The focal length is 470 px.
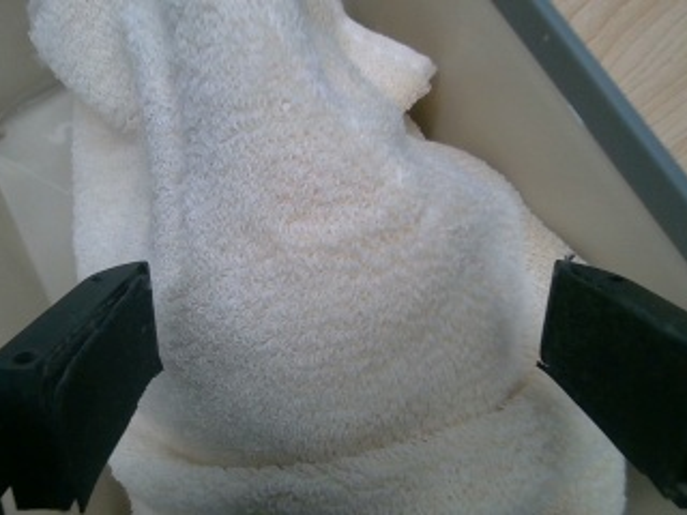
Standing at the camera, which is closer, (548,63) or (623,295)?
(623,295)

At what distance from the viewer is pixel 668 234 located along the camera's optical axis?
13.2 cm

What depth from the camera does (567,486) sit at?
0.346 ft

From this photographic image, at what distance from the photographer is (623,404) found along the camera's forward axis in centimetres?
7.9

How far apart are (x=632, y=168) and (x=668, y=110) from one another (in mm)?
132

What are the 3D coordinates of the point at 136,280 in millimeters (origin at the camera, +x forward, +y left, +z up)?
(82, 38, -4)

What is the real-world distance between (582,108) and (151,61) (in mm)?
114

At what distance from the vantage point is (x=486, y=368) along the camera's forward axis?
108mm

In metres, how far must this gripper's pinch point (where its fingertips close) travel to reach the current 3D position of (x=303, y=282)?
0.009

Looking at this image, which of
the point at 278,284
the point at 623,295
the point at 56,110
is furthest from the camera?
the point at 56,110

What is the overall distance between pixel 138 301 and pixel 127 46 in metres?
0.07

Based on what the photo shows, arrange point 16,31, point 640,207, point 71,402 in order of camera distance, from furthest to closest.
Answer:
point 16,31 > point 640,207 > point 71,402

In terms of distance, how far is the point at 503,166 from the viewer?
177mm

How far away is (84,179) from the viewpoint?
0.16 m

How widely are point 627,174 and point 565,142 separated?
2.0 centimetres

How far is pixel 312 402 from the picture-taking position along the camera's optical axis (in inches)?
4.50

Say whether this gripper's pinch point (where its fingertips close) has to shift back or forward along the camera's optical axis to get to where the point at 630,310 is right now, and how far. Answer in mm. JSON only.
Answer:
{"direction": "back", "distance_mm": 36}

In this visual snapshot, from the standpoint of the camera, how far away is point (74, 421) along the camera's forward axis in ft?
0.20

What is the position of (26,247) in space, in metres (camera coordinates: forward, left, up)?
(0.185, 0.134, 0.004)

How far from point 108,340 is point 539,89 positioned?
0.14 metres

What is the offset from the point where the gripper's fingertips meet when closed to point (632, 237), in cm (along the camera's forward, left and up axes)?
(2.9, -8.4, 1.3)

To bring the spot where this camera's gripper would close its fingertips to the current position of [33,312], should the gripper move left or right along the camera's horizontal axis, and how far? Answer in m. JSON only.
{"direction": "left", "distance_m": 0.117}

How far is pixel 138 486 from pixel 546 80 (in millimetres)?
154

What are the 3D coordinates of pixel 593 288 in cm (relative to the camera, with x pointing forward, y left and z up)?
(8.5, -4.3, -0.5)

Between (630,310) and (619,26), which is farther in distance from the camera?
(619,26)

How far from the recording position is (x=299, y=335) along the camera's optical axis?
4.43 inches

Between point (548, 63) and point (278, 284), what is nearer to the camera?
point (278, 284)
